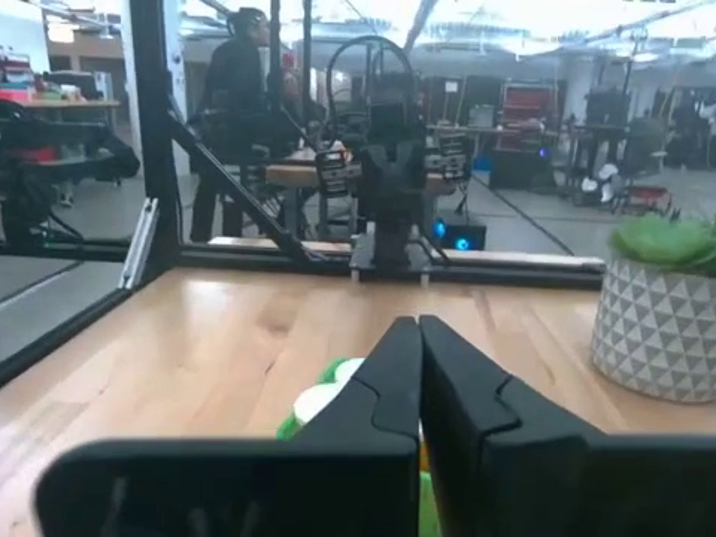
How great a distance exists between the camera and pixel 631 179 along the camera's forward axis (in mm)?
4323

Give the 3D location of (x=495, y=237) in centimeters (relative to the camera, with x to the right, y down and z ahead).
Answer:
(109.6, -24.4, 382.5)

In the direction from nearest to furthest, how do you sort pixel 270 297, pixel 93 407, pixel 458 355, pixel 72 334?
pixel 458 355 < pixel 93 407 < pixel 72 334 < pixel 270 297

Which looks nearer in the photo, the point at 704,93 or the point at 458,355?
the point at 458,355

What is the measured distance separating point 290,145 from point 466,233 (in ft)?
3.96

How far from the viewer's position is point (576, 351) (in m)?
0.54

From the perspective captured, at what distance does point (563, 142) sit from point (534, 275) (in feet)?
13.52

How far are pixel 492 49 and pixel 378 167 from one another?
4.26 meters

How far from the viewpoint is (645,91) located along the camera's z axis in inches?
164.38

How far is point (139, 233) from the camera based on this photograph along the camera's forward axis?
2.354 ft

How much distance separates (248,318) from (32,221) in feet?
1.45

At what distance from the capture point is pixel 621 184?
4346mm

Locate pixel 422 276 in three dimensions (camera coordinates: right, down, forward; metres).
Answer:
(0.099, 0.012, 0.738)

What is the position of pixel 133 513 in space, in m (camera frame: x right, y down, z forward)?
(-0.016, 0.017, 0.035)

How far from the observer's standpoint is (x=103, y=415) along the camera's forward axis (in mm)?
405

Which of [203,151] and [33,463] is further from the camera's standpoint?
[203,151]

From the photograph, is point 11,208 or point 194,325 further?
point 11,208

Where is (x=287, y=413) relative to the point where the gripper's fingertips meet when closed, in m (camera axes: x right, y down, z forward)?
(-0.073, 0.106, 0.308)

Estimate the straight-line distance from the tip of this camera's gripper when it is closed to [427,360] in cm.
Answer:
2.3

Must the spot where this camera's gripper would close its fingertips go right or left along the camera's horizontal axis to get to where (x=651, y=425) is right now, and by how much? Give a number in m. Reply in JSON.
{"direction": "right", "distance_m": 0.244}

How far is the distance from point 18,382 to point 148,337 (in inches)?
4.95

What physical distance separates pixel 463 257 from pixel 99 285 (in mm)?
606

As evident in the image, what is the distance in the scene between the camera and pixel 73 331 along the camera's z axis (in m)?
0.55

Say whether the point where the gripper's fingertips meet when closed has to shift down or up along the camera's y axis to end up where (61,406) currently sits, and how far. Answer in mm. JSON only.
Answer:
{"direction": "down", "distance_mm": 100}

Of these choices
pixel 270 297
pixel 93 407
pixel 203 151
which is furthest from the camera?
pixel 203 151

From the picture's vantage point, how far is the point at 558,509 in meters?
0.04

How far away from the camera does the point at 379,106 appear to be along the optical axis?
598 millimetres
